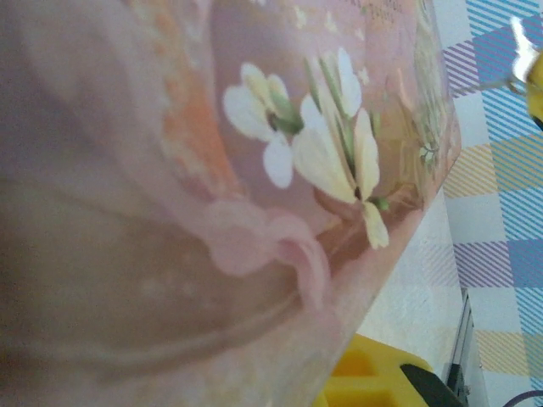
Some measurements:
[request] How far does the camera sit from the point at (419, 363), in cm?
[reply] 6.5 cm.
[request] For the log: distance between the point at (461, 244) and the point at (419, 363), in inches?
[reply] The distance is about 25.6 in.
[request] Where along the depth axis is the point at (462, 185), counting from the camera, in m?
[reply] The point at (462, 185) sits about 0.598 m away.
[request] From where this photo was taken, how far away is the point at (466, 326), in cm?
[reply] Close to 57.3 cm.
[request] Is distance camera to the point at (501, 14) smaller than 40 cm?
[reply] No
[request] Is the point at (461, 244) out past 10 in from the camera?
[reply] Yes
